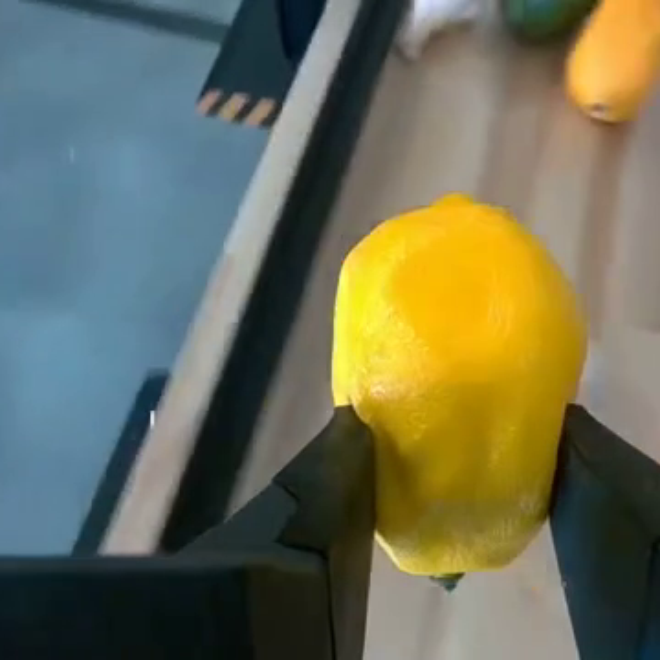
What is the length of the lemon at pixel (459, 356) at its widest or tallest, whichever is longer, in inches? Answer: About 2.6in
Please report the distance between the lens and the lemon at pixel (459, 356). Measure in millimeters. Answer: About 89mm
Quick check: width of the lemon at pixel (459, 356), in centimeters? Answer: About 4.0cm
